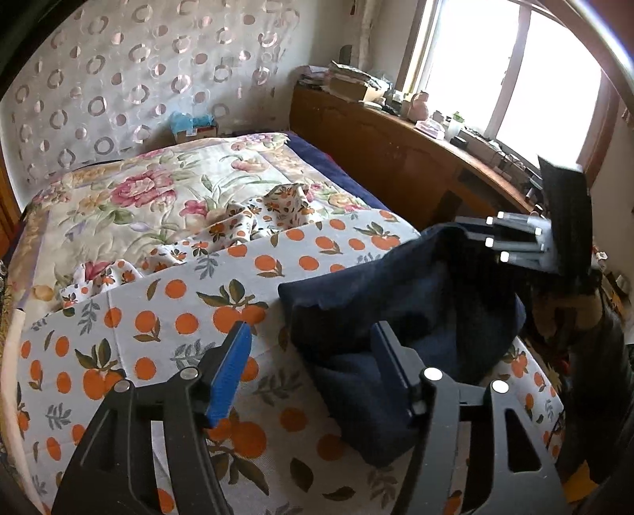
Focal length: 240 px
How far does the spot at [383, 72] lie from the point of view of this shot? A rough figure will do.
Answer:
The camera is 1.34 m from the spot at [383, 72].
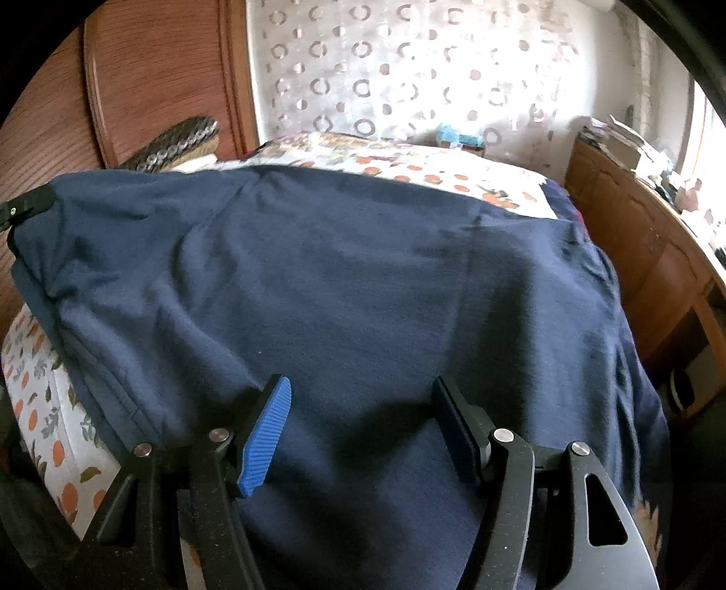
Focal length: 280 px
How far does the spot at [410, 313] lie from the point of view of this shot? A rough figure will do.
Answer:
The camera is 0.18 m from the spot at [410, 313].
